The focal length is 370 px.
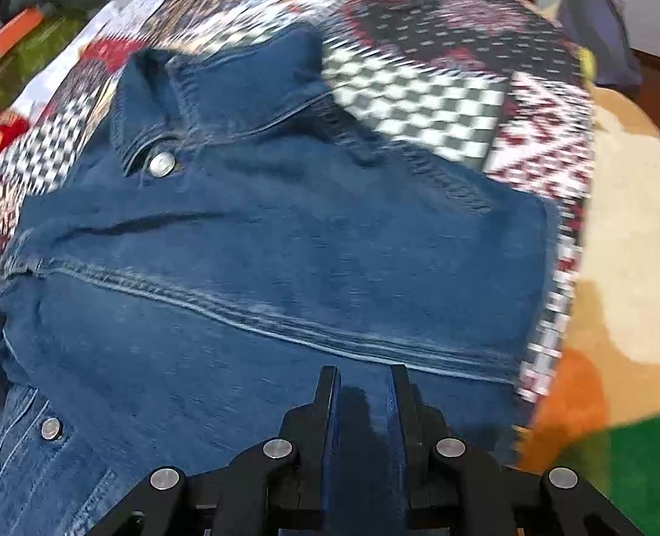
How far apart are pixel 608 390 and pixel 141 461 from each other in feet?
0.767

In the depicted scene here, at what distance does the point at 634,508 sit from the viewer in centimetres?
9.7

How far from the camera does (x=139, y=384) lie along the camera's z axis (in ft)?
0.594

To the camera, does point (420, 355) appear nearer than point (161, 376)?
Yes

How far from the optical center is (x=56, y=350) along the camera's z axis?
20.5cm

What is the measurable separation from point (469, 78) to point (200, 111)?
0.691 ft

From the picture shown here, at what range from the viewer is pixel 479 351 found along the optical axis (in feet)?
0.482

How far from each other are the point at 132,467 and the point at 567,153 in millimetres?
317

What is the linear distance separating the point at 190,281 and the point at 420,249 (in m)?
0.129

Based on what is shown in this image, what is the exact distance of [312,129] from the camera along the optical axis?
0.231 meters

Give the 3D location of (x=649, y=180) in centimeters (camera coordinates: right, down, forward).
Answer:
(21.7, -6.3, 17.9)

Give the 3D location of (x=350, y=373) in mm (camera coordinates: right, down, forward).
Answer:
(8, 45, 153)

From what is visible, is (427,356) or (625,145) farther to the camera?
(625,145)

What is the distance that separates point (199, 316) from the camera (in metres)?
0.194

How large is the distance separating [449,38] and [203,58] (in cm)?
22.0

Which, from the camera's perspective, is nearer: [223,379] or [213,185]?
[223,379]

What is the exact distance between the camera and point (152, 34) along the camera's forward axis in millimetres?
462

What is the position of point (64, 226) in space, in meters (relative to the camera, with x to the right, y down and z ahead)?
(-0.240, -0.039, 0.269)

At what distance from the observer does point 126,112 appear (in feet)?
0.817

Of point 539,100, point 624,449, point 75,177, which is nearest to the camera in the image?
point 624,449

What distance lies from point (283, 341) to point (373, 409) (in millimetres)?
57

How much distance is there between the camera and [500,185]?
19.5 centimetres

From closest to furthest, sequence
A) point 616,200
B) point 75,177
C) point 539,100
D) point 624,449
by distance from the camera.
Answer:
point 624,449, point 616,200, point 539,100, point 75,177
